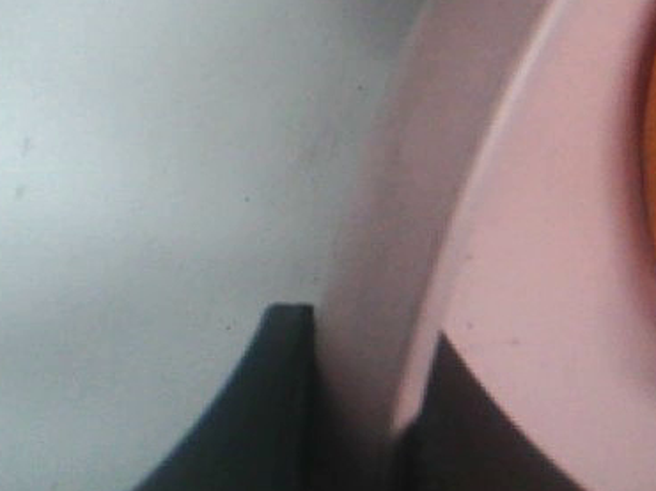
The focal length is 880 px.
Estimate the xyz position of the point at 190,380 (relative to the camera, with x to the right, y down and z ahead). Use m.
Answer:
(-0.036, 0.035, 0.238)

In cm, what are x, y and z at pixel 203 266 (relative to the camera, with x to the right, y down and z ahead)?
(-3.2, 0.5, 23.0)

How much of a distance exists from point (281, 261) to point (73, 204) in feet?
0.210

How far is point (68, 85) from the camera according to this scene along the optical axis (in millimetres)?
193

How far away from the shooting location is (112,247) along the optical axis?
0.695 ft

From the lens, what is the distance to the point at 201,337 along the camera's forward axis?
23.6 cm

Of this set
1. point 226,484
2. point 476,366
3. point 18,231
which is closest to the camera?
point 226,484

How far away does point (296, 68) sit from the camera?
0.231 meters

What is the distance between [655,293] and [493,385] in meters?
0.041

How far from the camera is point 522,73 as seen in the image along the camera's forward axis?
0.271 feet

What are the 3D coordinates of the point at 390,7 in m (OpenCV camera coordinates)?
(0.018, -0.067, 0.245)

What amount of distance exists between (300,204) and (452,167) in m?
0.161

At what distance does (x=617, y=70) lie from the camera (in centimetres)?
13.8

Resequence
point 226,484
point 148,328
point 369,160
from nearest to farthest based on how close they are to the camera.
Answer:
1. point 226,484
2. point 369,160
3. point 148,328

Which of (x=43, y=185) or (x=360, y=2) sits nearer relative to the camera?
(x=43, y=185)

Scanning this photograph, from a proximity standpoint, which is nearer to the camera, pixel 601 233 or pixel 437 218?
pixel 437 218

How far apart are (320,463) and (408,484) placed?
1.5 centimetres

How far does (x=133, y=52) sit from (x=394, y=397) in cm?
13.6

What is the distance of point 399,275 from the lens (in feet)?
0.292

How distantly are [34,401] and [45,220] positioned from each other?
43 mm

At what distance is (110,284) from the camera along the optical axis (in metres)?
0.214

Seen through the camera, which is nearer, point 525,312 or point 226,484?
point 226,484

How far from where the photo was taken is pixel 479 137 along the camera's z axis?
83 millimetres
